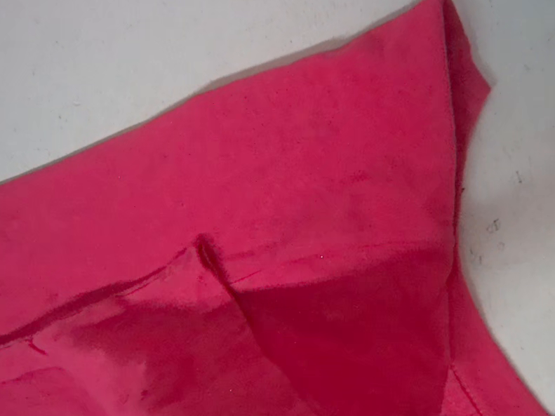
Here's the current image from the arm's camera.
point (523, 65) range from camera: 18.7 centimetres
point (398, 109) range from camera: 20.9 centimetres
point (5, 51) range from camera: 34.7 centimetres
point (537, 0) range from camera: 18.7 centimetres
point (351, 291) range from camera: 21.1 centimetres
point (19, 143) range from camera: 33.2 centimetres
